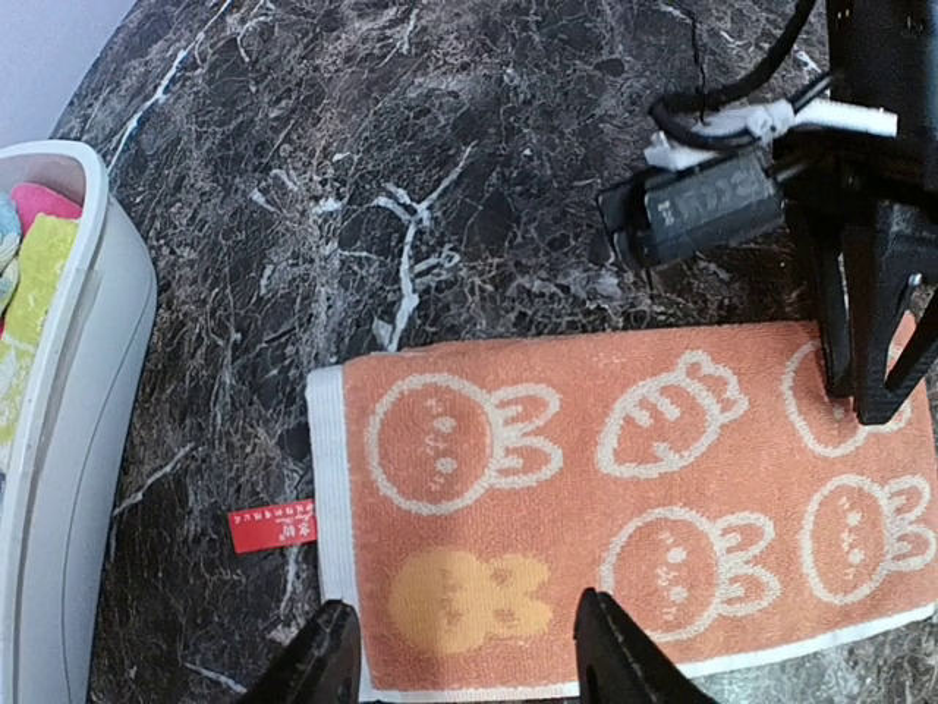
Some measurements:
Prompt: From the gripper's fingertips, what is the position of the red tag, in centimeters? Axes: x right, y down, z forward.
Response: (-7.2, 1.6, 9.9)

